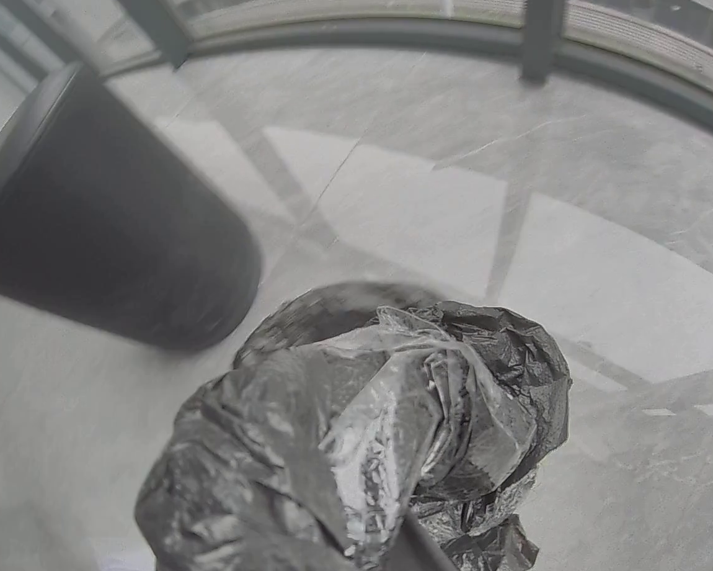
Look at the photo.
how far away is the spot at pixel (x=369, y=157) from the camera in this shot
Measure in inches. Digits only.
24.4
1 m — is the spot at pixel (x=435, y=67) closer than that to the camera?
yes
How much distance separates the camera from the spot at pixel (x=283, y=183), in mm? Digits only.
663
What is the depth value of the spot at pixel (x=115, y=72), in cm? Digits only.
148.5
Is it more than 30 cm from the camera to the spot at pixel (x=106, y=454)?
yes
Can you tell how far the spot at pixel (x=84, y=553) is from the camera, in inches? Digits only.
18.5
